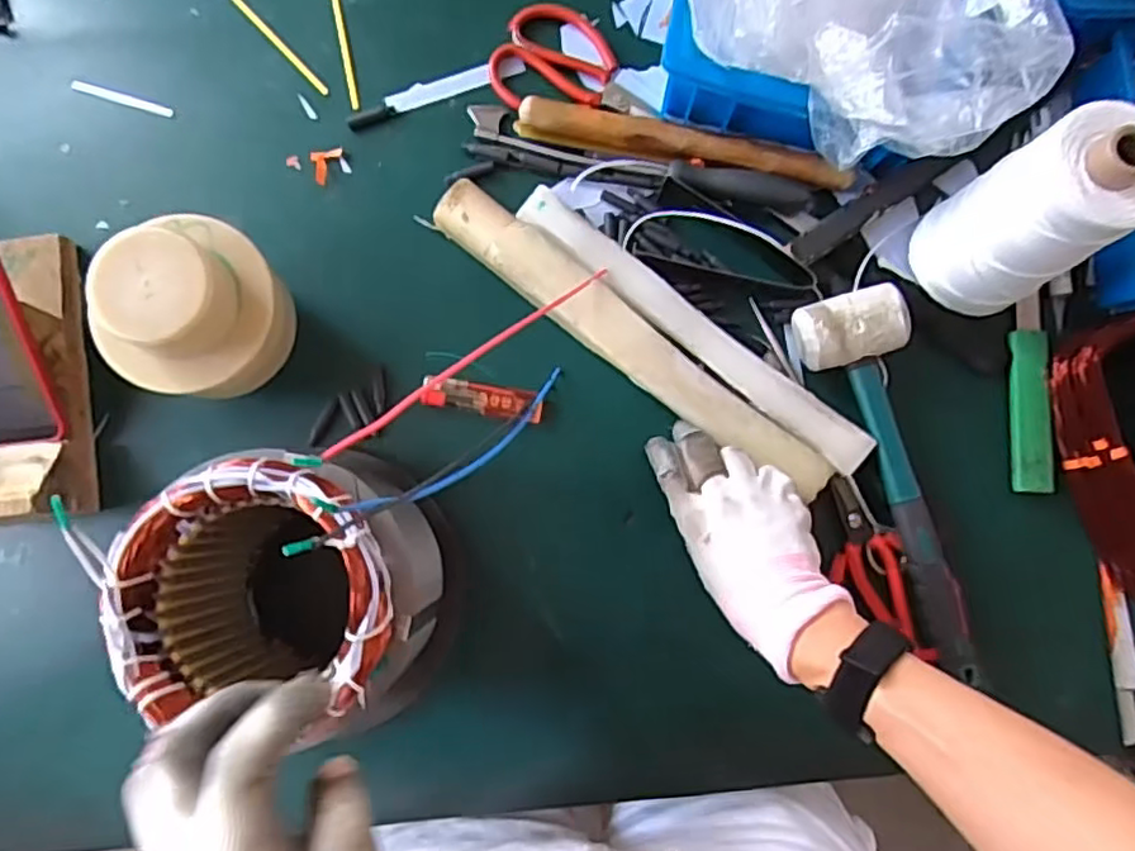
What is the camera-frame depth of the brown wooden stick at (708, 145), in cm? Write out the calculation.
Edge pixels: (517, 113), (854, 179)
Real size across the view: about 25.4 cm
Apparent size = sqrt((854 - 517)^2 + (179 - 113)^2) = 343 px
Focal length: about 760 px
Distance = focal length * real size / apparent size = 760 * 25.4 / 343 = 56.3 cm
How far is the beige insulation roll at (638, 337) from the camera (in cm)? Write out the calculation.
Edge pixels: (446, 191), (821, 488)
Real size across the view: about 34.3 cm
Apparent size = sqrt((821 - 446)^2 + (488 - 191)^2) = 478 px
Distance = focal length * real size / apparent size = 760 * 34.3 / 478 = 54.5 cm
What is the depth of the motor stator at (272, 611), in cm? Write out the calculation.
Edge pixels: (98, 598), (454, 600)
Real size across the view: about 20.7 cm
Apparent size = sqrt((454 - 98)^2 + (600 - 598)^2) = 356 px
Distance = focal length * real size / apparent size = 760 * 20.7 / 356 = 44.2 cm
